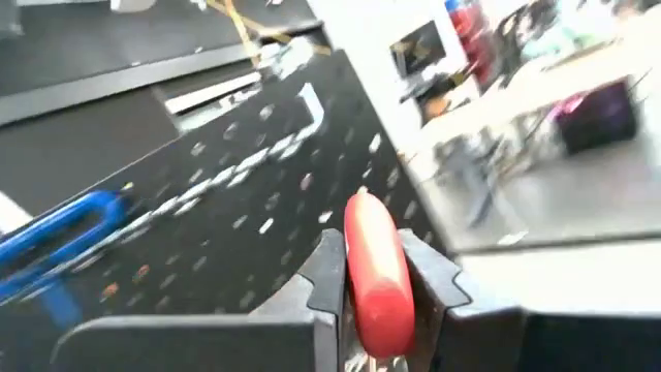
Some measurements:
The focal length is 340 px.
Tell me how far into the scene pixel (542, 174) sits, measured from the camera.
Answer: 2590 mm.
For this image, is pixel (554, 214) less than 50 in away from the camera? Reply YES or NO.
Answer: NO.
